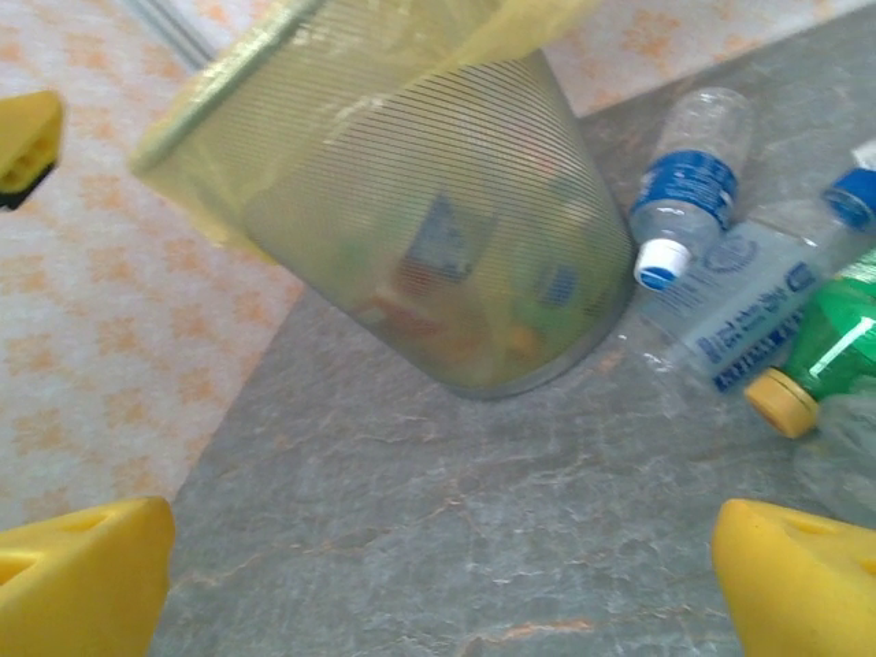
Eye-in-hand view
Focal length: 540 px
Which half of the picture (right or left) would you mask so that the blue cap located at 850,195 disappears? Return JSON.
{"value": "right"}
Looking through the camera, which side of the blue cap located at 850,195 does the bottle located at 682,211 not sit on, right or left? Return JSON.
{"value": "right"}
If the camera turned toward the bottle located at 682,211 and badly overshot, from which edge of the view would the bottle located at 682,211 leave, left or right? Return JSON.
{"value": "left"}
